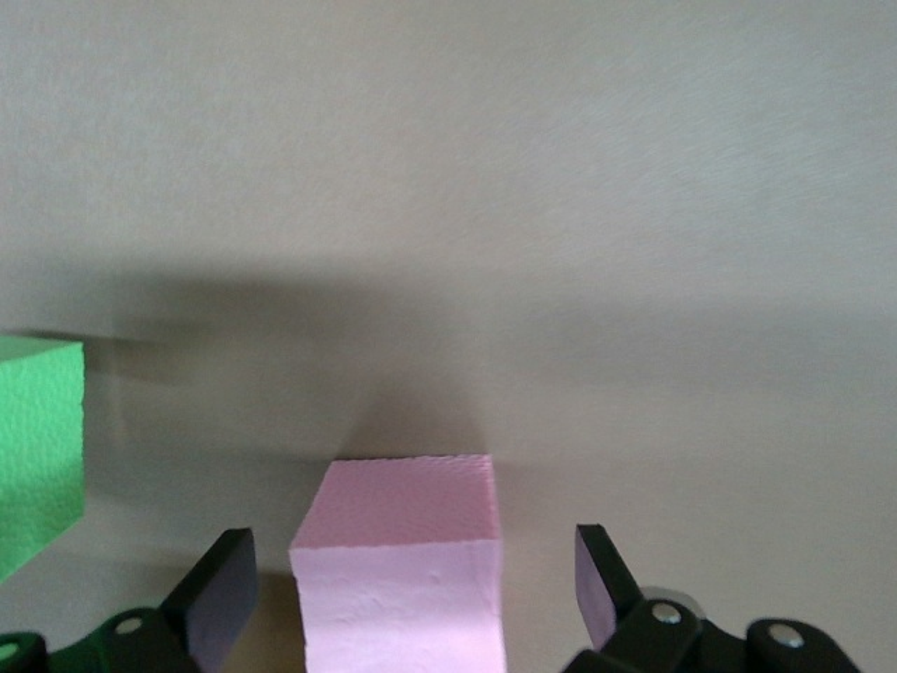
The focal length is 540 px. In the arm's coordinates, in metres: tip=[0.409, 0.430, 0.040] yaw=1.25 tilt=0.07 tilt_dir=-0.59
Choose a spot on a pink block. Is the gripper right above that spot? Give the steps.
Pink block: at (402, 512)
Where the gripper would land: (416, 536)
Error right in the picture ≈ -0.003 m
Error up in the picture ≈ 0.006 m
Picture right, in the arm's axes = (cos(yaw), sin(yaw)) = (cos(1.25), sin(1.25)) = (0.315, 0.949)
Picture up, in the arm's axes = (-sin(yaw), cos(yaw)) = (-0.949, 0.315)
Move = error right × picture right + error up × picture up = -0.003 × (0.315, 0.949) + 0.006 × (-0.949, 0.315) = (-0.007, -0.001) m
Target = tip + move = (0.409, 0.430) + (-0.007, -0.001) = (0.402, 0.429) m
Distance to move = √((-0.007)² + (-0.001)²) = 0.007 m
Lined up (within 0.02 m)? 0.007 < 0.02, so yes
